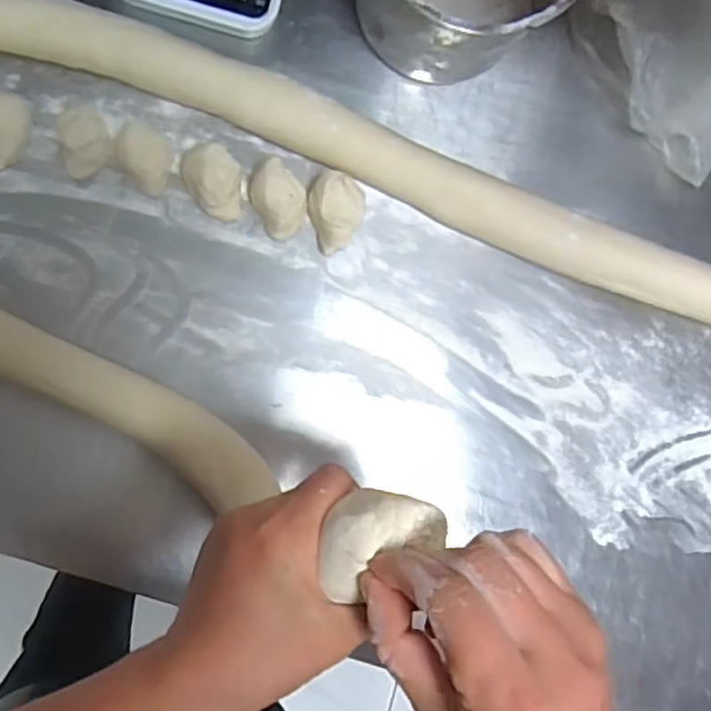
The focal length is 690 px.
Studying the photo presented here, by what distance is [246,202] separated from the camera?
545 millimetres

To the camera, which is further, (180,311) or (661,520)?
(661,520)

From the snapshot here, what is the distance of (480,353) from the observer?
573 millimetres

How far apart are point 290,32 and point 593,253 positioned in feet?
0.984

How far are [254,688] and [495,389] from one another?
0.336m

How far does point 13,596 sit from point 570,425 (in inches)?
43.62

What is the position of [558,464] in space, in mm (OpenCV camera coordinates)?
(161, 88, 576)

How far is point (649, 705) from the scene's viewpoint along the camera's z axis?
0.576 metres

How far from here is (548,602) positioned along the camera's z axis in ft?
0.904

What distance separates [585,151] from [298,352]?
0.972 ft

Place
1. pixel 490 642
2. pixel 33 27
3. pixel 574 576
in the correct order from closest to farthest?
pixel 490 642 → pixel 33 27 → pixel 574 576

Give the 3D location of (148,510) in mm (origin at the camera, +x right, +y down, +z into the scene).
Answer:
(-158, 118, 511)

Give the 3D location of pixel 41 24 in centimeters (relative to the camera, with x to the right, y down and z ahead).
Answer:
(-22.6, -23.8, 48.5)

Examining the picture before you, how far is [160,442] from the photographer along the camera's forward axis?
486mm

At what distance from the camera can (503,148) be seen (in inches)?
23.35

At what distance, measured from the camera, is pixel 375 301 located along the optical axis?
55.7 centimetres

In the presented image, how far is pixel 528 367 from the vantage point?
0.577 meters

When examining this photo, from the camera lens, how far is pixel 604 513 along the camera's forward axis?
580 millimetres

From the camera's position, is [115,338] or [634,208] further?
[634,208]

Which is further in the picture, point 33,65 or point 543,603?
point 33,65

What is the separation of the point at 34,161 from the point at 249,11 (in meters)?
0.205

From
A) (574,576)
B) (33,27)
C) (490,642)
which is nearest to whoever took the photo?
(490,642)

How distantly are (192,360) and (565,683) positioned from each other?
14.32 inches
